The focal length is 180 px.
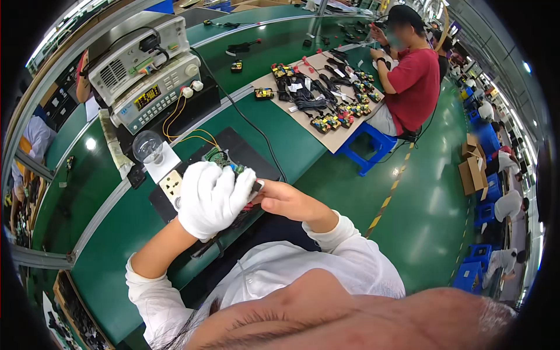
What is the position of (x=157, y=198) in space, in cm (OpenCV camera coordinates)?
(-28.5, 4.1, 36.1)

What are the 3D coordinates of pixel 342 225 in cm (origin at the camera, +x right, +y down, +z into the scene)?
(14.0, 9.3, 35.8)

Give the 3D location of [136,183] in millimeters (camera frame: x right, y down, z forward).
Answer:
(-375, 5, 374)

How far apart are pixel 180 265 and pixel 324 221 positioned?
334 millimetres

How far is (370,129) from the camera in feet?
3.412

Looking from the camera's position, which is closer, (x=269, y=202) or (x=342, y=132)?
(x=269, y=202)

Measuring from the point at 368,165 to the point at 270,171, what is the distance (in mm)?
1170

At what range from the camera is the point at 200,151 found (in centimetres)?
41.3

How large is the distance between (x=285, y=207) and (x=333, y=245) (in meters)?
0.211

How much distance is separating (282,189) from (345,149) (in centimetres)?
114.9

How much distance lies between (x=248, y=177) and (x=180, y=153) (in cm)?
31.3

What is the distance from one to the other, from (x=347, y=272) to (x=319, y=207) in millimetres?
120

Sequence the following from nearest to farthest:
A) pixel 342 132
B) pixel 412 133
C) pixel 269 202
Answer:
1. pixel 269 202
2. pixel 342 132
3. pixel 412 133

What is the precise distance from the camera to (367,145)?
178.9 centimetres

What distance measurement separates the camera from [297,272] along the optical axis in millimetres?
264

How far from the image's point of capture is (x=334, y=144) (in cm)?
50.4

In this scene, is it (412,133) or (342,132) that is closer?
(342,132)

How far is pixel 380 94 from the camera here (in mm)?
623

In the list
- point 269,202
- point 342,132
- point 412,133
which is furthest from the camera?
point 412,133

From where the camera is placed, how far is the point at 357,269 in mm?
219

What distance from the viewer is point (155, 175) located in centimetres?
37.1

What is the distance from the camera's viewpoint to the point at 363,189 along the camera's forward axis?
1335 mm
